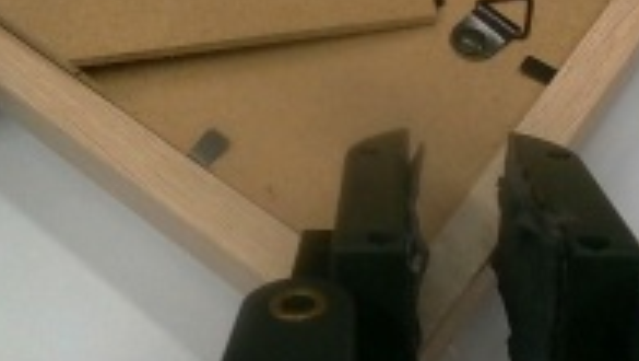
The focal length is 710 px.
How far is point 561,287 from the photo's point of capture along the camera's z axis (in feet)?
0.233

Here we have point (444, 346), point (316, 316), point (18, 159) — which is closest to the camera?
point (316, 316)

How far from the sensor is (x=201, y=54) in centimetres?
13.6

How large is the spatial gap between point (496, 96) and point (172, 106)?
0.058m

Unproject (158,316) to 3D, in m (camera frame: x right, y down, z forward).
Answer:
(-0.030, 0.026, 0.141)

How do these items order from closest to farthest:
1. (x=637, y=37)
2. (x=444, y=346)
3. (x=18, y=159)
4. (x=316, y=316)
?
(x=316, y=316) → (x=444, y=346) → (x=637, y=37) → (x=18, y=159)

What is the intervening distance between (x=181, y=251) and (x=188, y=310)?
13 mm

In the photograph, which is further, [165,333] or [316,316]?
[165,333]

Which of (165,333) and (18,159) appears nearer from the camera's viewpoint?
(165,333)

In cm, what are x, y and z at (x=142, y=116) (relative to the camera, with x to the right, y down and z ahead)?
(-3.1, -1.1, 13.0)

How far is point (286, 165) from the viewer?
12.1cm

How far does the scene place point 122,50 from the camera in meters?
0.131

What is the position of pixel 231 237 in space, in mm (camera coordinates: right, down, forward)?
(-13, 8, 108)

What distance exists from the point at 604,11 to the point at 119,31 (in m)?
0.090

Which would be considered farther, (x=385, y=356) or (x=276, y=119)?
(x=276, y=119)

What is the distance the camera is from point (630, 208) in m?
0.141

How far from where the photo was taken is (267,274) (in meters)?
0.094

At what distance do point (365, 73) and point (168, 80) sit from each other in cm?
3.6

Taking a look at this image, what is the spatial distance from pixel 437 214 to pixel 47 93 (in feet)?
0.248

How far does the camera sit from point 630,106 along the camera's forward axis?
153mm

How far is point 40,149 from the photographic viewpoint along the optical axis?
162mm

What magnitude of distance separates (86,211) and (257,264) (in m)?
0.069

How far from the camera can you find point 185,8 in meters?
0.135
